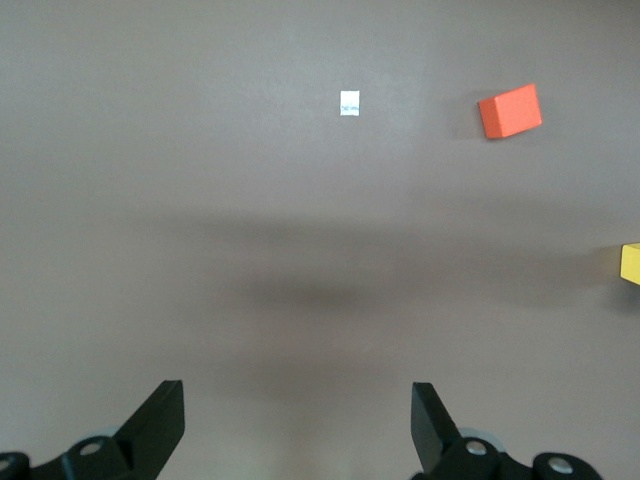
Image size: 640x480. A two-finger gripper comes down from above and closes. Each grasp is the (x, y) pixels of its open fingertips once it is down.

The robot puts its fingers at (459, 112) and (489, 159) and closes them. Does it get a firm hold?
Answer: No

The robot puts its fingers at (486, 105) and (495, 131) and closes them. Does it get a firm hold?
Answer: No

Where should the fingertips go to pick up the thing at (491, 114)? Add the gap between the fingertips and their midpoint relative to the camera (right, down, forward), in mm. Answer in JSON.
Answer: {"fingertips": [[497, 78], [513, 146]], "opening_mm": 87, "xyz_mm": [232, -167, 489]}

